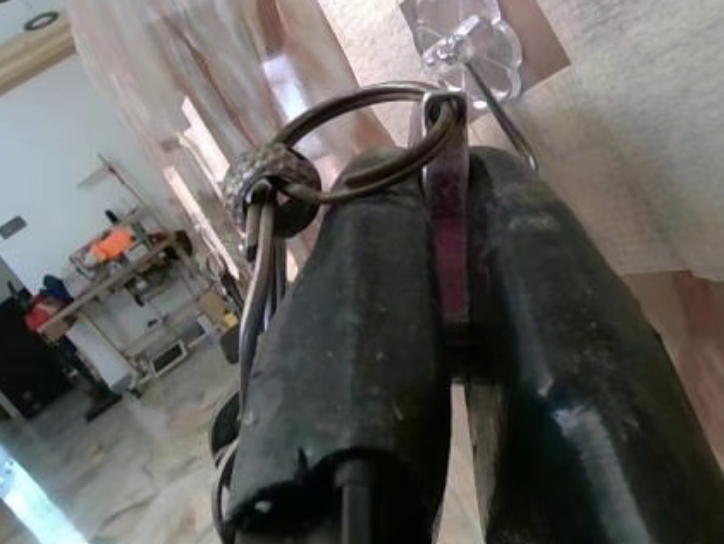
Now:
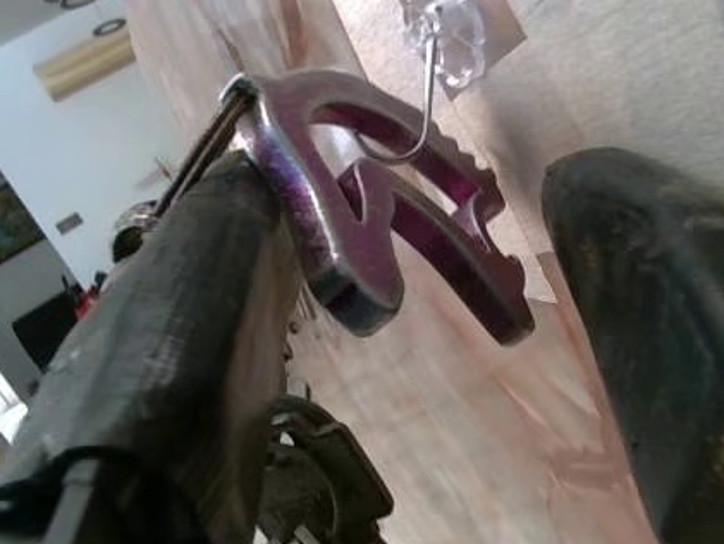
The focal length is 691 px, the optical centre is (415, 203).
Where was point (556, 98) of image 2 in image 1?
[599, 129]
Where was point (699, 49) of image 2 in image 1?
out of view
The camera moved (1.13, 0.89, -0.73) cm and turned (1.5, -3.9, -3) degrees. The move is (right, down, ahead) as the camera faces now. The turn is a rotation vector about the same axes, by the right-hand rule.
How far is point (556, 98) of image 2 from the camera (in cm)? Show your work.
Same point in image 1: (599, 129)
Lens distortion: small
Corrected for the turn = (599, 129) rotated by (-1.5, 3.9, 3) degrees = (653, 157)
Parallax in x = 653 - 556 = 97 px
Pixels from centre = 653 - 415 = 238 px
Depth = (focal length * move right - pixels from centre * move ahead) / parallax = (691 * 1.13 - 238 * (-0.73)) / 97 = (780.83 - (-173.74)) / 97 = 954.57 / 97 = 9.8 cm
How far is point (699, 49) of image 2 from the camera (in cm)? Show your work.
Same point in image 1: out of view, so can't triangulate
Depth by eye: about 7.2 cm
